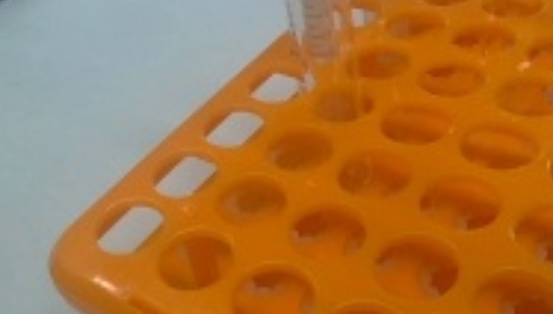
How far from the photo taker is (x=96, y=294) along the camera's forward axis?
148mm

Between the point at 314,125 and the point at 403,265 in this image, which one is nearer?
the point at 403,265

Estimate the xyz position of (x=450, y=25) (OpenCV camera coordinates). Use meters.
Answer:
(0.054, -0.041, 0.213)

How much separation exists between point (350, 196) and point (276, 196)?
19 millimetres

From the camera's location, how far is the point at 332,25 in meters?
0.199

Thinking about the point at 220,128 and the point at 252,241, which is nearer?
the point at 252,241

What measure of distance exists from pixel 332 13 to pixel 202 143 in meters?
0.055

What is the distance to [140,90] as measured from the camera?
0.300 metres

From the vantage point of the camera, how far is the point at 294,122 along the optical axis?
0.608ft

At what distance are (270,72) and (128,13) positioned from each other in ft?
0.598

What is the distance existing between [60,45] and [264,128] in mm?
202

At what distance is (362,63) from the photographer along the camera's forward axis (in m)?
0.210

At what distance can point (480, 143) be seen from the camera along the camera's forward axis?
0.566 ft

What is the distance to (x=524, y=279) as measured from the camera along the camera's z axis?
135mm

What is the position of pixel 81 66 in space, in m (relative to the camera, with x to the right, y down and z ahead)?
(-0.099, -0.046, 0.325)

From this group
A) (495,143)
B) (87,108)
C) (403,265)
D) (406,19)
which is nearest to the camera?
(403,265)

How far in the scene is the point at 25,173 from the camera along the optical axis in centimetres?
26.5

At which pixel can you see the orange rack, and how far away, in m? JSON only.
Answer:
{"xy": [415, 241], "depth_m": 0.149}
